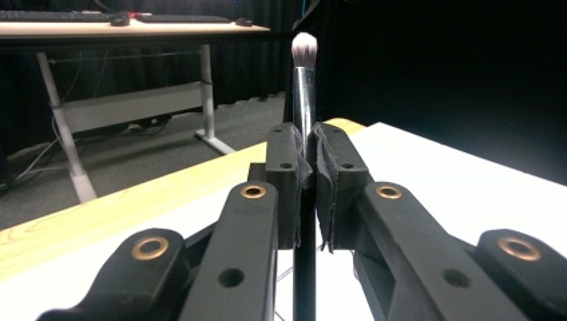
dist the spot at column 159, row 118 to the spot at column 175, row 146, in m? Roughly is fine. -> Around 0.33 m, point to point.
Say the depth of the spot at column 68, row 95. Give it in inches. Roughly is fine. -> The spot at column 68, row 95 sits about 62 in away.
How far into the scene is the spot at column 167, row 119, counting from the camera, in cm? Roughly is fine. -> Approximately 214 cm.
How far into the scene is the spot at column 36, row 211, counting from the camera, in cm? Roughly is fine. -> I'd estimate 128 cm.
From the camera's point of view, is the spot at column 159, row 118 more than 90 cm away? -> Yes.
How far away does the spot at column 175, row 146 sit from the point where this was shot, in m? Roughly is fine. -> About 1.87 m.
